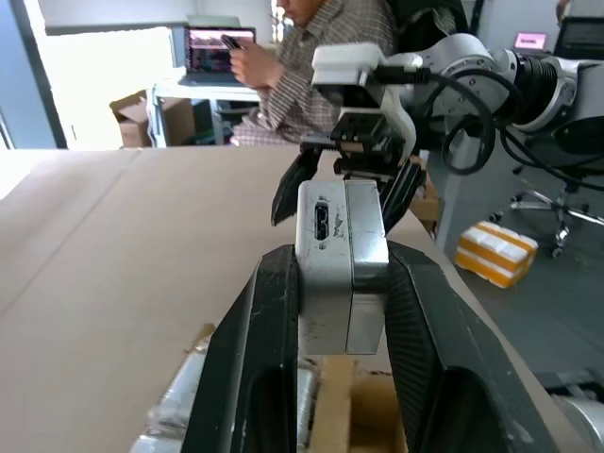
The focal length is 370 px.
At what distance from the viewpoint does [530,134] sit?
32.5 cm

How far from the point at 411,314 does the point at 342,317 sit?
26 millimetres

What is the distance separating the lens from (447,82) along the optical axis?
0.26 metres

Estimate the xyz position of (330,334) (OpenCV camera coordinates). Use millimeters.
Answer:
(8, 27, 97)

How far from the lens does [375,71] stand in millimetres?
224

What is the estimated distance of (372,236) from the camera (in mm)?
89

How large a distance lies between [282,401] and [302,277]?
0.098 ft

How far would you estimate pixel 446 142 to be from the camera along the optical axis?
30.5 cm

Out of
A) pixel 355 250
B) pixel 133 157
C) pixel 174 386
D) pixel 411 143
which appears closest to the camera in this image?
pixel 355 250

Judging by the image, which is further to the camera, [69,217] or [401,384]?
[69,217]

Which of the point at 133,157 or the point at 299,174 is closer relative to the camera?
the point at 299,174

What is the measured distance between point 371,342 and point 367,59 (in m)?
0.18

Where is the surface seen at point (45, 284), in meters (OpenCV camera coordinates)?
(-0.220, 0.047, 0.318)

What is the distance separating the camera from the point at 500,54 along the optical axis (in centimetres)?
29.5

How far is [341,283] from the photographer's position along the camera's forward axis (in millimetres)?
84

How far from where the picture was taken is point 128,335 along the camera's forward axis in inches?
10.53

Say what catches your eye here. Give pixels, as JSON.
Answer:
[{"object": "seated person", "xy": [308, 56]}]

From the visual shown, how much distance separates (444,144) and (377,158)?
0.08 metres
